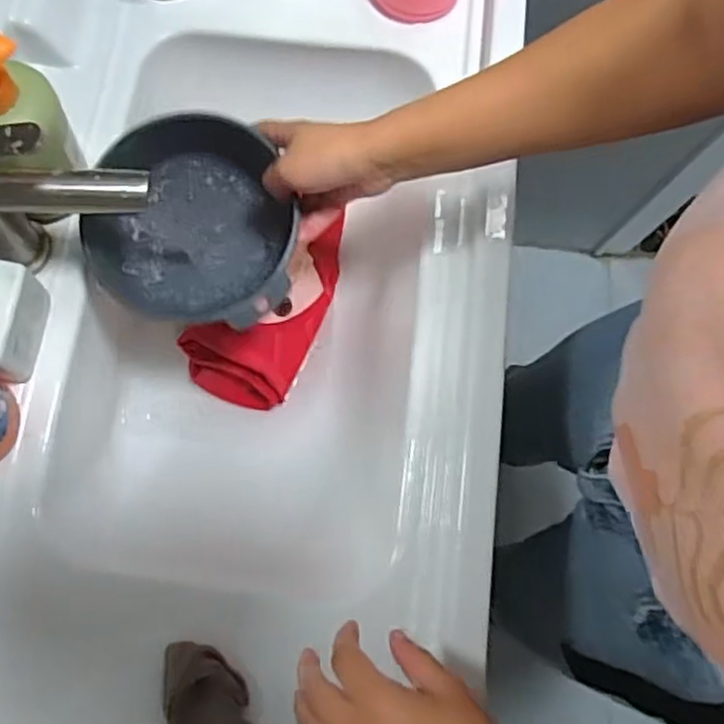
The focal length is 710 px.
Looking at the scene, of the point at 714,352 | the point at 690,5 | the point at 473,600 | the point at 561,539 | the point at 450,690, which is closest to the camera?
the point at 714,352

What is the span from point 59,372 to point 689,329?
46.1 centimetres

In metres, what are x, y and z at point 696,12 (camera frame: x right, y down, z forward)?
(0.159, -0.170, 0.356)

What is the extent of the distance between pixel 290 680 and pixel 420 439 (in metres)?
0.20

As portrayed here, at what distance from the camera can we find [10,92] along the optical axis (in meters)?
0.43

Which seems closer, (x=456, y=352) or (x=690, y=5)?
(x=690, y=5)

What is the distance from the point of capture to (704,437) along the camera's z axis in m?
0.25

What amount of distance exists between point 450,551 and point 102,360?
13.77 inches

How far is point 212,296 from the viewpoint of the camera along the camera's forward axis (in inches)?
22.70

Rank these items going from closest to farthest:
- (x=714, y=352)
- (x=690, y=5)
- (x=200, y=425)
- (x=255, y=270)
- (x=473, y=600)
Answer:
(x=714, y=352) < (x=690, y=5) < (x=473, y=600) < (x=255, y=270) < (x=200, y=425)

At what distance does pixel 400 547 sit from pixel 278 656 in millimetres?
118

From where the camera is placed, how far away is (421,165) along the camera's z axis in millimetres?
473

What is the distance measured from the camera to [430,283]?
59.1 centimetres

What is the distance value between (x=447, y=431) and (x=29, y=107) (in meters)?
0.39

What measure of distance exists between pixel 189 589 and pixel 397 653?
17.7 cm

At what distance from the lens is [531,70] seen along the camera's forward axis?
0.42 meters

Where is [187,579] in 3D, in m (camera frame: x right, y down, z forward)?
(-0.134, 0.162, 0.531)

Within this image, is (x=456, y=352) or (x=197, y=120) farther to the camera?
(x=456, y=352)

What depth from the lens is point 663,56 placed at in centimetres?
37.8

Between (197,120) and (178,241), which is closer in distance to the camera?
(197,120)

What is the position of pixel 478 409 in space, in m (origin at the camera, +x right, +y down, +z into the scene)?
(0.089, 0.036, 0.582)

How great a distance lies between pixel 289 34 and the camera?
2.238 ft

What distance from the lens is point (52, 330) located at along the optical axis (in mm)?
546
